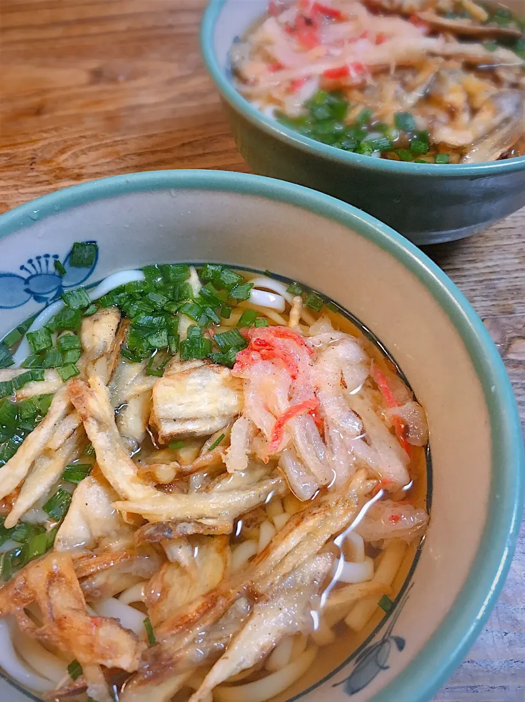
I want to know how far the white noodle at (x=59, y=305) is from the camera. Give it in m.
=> around 0.261 m
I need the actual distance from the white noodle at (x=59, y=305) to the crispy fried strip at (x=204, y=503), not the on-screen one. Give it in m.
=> around 0.090 m
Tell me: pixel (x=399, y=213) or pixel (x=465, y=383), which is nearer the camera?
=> pixel (x=465, y=383)
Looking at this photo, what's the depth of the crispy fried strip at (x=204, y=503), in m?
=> around 0.219 m
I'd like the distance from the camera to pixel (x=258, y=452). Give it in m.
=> around 0.233 m
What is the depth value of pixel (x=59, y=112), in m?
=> around 0.356 m
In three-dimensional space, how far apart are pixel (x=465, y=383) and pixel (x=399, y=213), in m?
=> around 0.084 m
